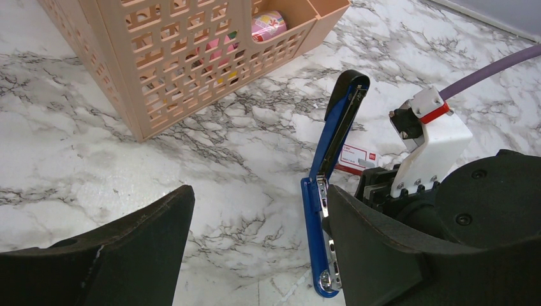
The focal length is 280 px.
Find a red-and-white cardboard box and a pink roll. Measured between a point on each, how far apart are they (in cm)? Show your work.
Red-and-white cardboard box: at (357, 159), depth ≈ 39.8 cm
Pink roll: at (269, 25), depth ≈ 36.6 cm
Offset in the image plane ≈ 21.8 cm
Depth offset = 39.8 − 36.6 = 3.2 cm
Distance = √(offset in the image plane² + depth offset²) = √(21.8² + 3.2²) = 22.0 cm
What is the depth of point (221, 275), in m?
0.315
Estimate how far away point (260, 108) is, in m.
0.387
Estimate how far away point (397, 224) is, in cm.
9.2
